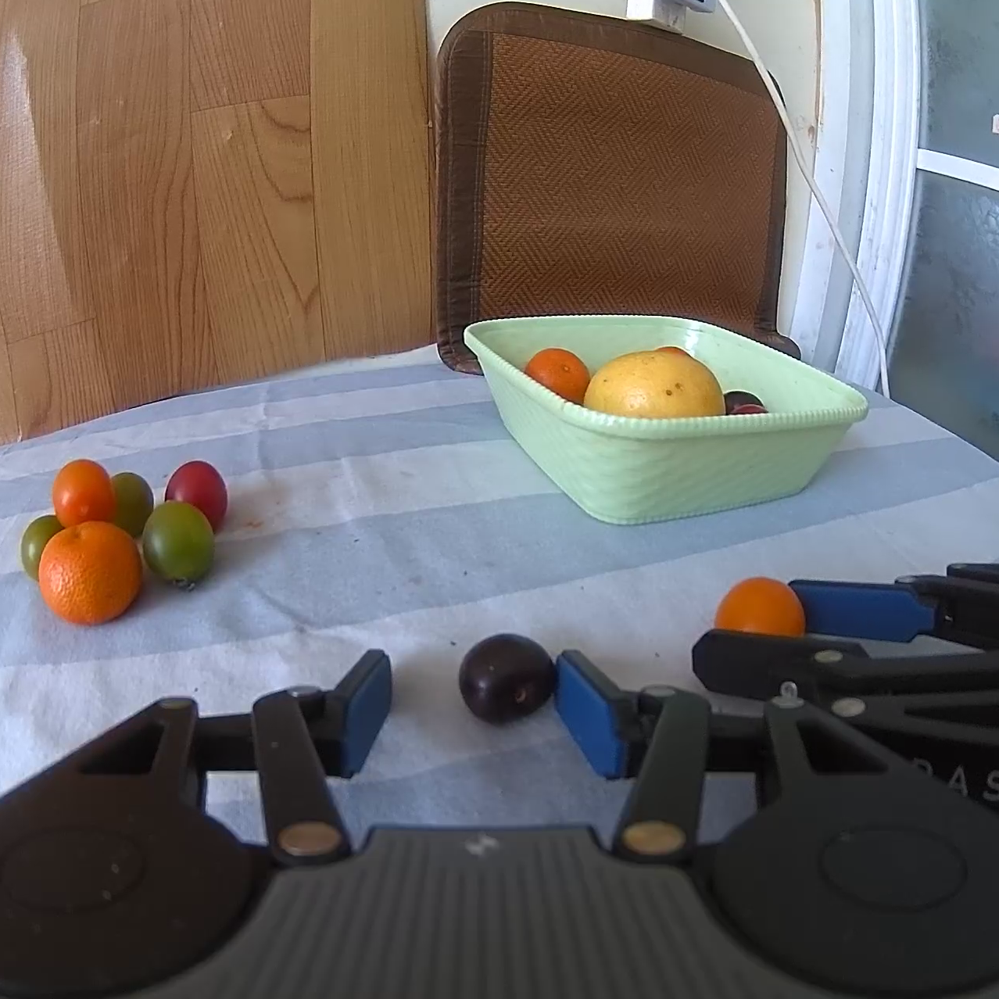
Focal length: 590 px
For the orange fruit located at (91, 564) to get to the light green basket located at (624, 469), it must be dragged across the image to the right.
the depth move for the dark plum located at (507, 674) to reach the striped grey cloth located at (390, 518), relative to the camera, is farther
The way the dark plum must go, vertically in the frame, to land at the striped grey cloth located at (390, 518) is up.
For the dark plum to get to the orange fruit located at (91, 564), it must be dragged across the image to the left.
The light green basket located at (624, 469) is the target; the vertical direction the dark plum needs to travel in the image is up.
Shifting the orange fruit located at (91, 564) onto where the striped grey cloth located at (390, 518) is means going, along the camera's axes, 0.097 m right, 0.017 m up and 0.073 m forward.
